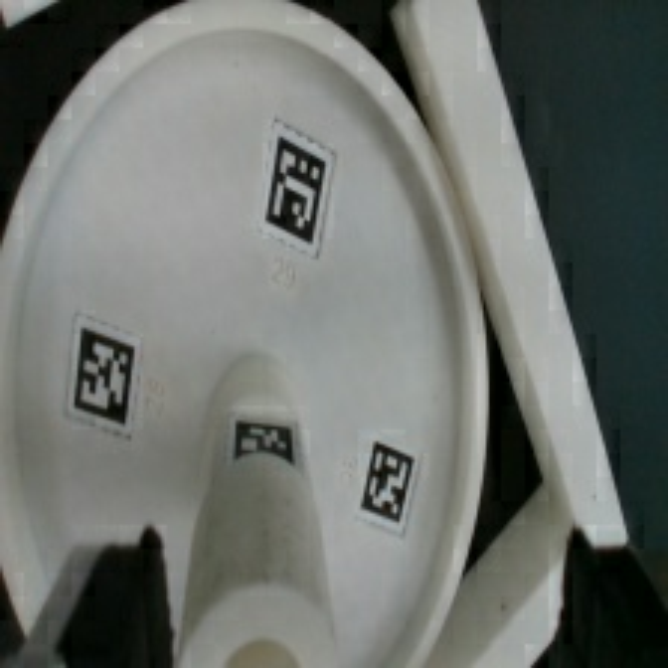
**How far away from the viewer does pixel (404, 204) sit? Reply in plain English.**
Looks like 19.9cm.

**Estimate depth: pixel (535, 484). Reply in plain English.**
24.0cm or so.

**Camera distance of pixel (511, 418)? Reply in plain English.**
23.2cm, roughly.

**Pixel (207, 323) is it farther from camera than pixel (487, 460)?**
no

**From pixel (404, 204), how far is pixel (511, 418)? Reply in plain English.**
Approximately 8.5cm.

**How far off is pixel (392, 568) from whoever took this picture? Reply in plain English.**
Around 23.1cm.

